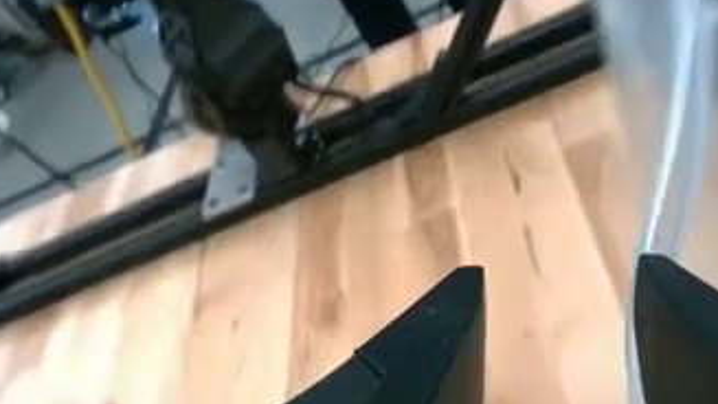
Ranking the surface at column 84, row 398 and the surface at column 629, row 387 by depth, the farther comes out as the surface at column 84, row 398.
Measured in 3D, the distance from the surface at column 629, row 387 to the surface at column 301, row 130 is three hundred sixty-six millimetres.
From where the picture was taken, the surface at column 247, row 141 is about six hundred nine millimetres away.
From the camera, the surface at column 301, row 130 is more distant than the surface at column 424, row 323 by five hundred forty-six millimetres.
